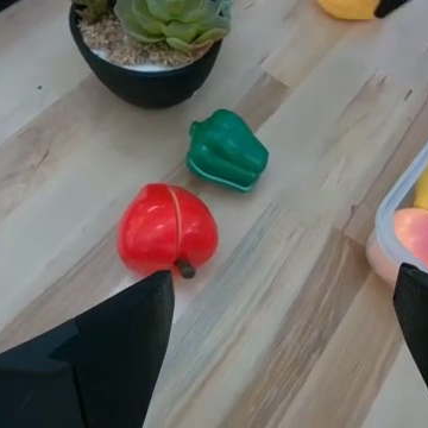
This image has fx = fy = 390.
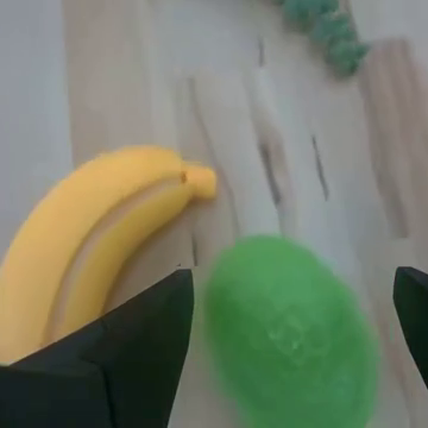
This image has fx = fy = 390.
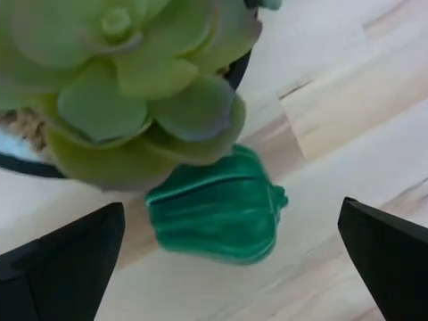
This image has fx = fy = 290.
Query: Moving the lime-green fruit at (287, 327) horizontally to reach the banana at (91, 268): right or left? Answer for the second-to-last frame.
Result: left
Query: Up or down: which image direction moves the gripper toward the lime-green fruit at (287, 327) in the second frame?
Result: down
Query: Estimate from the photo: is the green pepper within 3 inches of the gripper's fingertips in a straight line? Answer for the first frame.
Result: No
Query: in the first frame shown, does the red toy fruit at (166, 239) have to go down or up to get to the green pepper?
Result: up
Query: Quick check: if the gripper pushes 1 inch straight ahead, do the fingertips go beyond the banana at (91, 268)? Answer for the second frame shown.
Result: Yes
